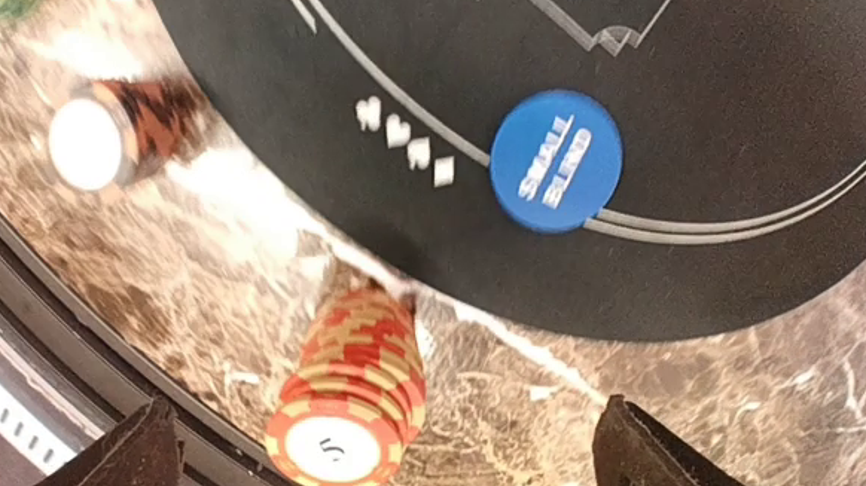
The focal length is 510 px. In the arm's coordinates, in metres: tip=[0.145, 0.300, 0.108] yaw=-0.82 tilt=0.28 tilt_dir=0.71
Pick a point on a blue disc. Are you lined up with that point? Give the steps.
Blue disc: at (557, 146)
Spot straight below the gripper: (386, 325)
Error right in the image ≈ 0.059 m
Error up in the image ≈ 0.050 m
Image right, in the arm's axes = (cos(yaw), sin(yaw)) = (cos(-0.82), sin(-0.82)) = (0.682, -0.731)
Image up, in the arm's axes = (-sin(yaw), cos(yaw)) = (0.731, 0.682)
Move = error right * image right + error up * image up = 0.059 * (0.682, -0.731) + 0.050 * (0.731, 0.682) = (0.077, -0.009) m
Goal = tip + move = (0.145, 0.300) + (0.077, -0.009) = (0.222, 0.291) m
Distance to move = sqrt(0.077^2 + (-0.009)^2) = 0.078 m
Lined up (within 0.02 m)? 0.078 >= 0.02, so no
